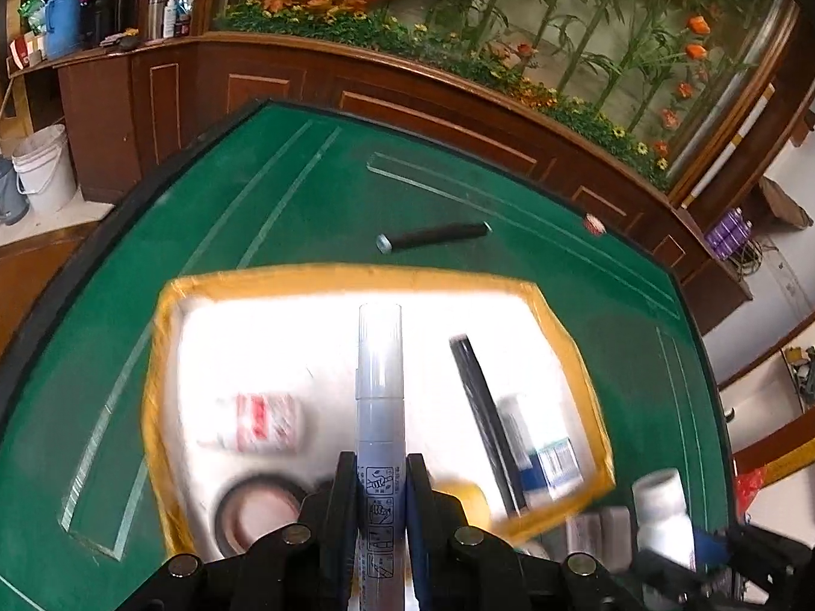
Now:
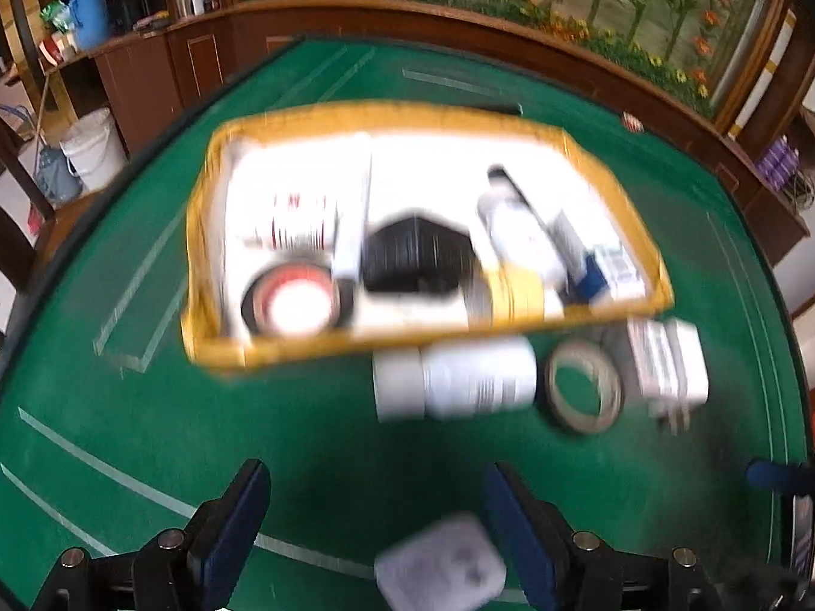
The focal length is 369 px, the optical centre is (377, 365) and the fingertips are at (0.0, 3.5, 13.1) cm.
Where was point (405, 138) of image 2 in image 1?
[372, 298]
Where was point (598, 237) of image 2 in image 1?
[548, 432]
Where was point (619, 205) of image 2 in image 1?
[577, 381]
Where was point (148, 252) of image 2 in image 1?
[102, 410]
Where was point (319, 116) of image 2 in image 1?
[278, 275]
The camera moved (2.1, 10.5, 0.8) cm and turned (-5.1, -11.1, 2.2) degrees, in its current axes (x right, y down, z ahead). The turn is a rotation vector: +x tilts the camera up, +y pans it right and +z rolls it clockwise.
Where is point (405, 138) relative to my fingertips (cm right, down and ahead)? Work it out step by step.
Same point in image 1: (372, 298)
Lens distortion: too large to triangulate
Depth by eye ≈ 25.1 cm
Right of the camera ≈ 2.2 cm
Down from the camera ≈ -17.9 cm
From the fingertips = (right, down, depth) - fingertips = (2.2, -17.9, 25.1) - (0.0, 3.5, 13.1) = (2.2, -21.4, 12.0) cm
Between the fingers? no
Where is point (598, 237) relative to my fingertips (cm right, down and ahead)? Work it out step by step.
Same point in image 1: (548, 432)
Lens distortion: too large to triangulate
Depth by eye ≈ 20.3 cm
Right of the camera ≈ 14.6 cm
Down from the camera ≈ -8.5 cm
From the fingertips = (right, down, depth) - fingertips = (14.6, -8.5, 20.3) - (0.0, 3.5, 13.1) = (14.6, -12.0, 7.2) cm
Between the fingers? no
